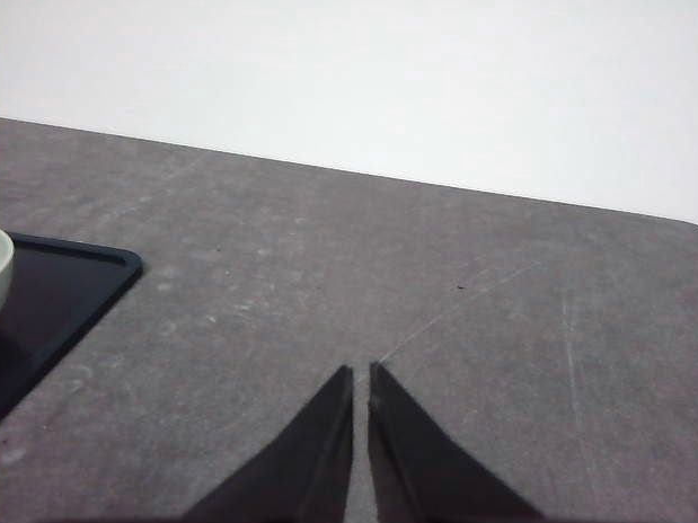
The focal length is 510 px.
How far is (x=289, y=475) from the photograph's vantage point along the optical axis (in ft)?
0.253

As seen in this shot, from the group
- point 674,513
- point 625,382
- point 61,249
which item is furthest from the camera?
point 61,249

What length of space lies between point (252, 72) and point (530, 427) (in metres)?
0.560

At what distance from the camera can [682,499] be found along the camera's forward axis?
281 millimetres

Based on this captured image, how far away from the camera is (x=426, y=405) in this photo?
32.6cm

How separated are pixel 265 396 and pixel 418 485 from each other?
25.5cm

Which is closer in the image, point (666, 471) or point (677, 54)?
point (666, 471)

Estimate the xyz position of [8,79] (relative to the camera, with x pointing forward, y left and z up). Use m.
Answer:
(0.718, 0.473, 0.253)

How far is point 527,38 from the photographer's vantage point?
2.050 ft

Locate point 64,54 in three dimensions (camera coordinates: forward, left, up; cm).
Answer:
(69.4, 38.1, 27.8)

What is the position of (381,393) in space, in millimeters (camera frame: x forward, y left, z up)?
(107, -7, -28)

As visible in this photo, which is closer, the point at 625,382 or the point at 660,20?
the point at 625,382

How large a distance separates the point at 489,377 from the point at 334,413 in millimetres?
284

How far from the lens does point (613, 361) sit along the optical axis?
392 mm

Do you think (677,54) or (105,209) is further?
(677,54)

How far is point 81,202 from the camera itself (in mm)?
527

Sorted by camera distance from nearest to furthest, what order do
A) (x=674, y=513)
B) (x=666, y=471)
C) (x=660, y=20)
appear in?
(x=674, y=513)
(x=666, y=471)
(x=660, y=20)

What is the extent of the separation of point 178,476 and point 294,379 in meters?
0.093

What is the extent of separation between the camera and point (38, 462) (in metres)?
0.257

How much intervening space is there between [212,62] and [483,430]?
580mm

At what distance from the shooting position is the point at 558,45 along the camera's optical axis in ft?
2.049

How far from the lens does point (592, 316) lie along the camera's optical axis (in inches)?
17.67

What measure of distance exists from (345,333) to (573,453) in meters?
0.169
